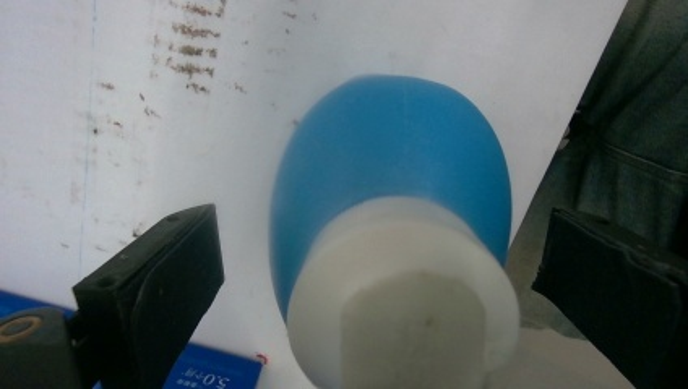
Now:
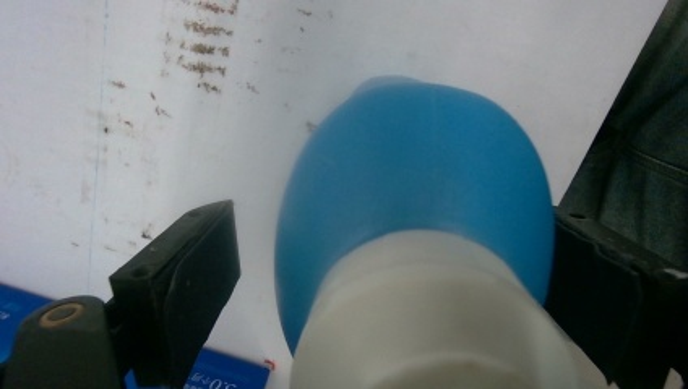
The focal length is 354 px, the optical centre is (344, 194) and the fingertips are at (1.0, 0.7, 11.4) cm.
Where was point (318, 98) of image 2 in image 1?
[304, 96]
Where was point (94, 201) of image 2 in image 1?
[84, 202]
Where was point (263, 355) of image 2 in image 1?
[255, 350]
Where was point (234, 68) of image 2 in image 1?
[222, 69]
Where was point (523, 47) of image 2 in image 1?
[496, 46]
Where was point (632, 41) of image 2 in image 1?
[595, 40]
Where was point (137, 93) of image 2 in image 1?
[126, 94]
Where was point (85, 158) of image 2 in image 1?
[74, 159]
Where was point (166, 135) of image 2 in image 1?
[155, 135]
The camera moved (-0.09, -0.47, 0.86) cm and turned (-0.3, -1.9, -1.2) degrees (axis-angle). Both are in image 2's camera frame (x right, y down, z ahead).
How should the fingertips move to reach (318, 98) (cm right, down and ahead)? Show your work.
Same point in image 1: (304, 96)
Lens distortion: small
Without the rotation = (304, 96) rotated by (0.3, 1.9, 1.2) degrees = (318, 94)
Shift in y = 94 - 98 = -4 px, too small to triangulate
Depth: about 21.3 cm
Right of the camera = (x - centre x) * depth / focal length = (318 - 344) * 21.3 / 354 = -1.6 cm
Down from the camera = (y - centre y) * depth / focal length = (98 - 194) * 21.3 / 354 = -5.8 cm
Offset = (right, down, depth) - fingertips = (-1.6, -5.8, 21.3) - (1.0, 0.7, 11.4) = (-2.6, -6.5, 9.9) cm
If I closed now, would that point be between the fingertips? no
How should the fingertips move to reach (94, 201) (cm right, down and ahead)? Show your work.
Same point in image 1: (84, 202)
Lens distortion: small
Without the rotation = (84, 202) rotated by (0.3, 1.9, 1.2) degrees = (102, 195)
Shift in x = 102 - 94 = 8 px, too small to triangulate
Depth: about 24.6 cm
Right of the camera: about -17.6 cm
Down from the camera: about 0.5 cm
Offset = (right, down, depth) - fingertips = (-17.6, 0.5, 24.6) - (1.0, 0.7, 11.4) = (-18.6, -0.2, 13.2) cm
If I closed now, would that point be between the fingertips? no
